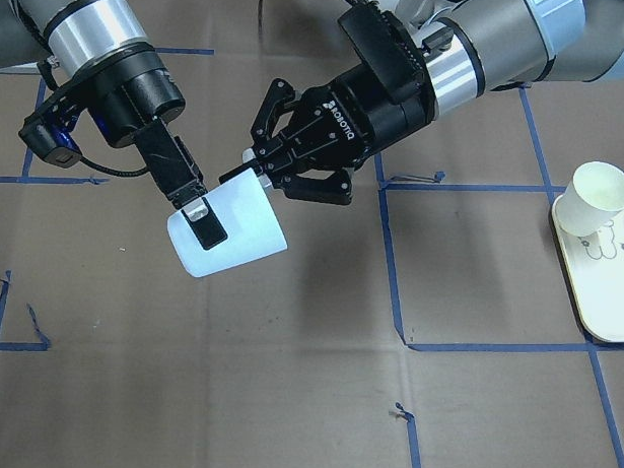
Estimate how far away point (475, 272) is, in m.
0.926
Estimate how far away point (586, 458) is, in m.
0.809
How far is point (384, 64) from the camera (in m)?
0.527
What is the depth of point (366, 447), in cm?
80.3
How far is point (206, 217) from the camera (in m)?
0.550
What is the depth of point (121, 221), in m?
0.939
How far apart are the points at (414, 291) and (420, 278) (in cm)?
2.1
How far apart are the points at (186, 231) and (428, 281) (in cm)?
43.8
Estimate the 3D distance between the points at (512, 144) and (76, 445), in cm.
72.6
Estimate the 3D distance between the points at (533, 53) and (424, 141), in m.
0.437
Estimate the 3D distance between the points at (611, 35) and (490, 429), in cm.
44.7
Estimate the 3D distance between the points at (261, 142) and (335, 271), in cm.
33.7
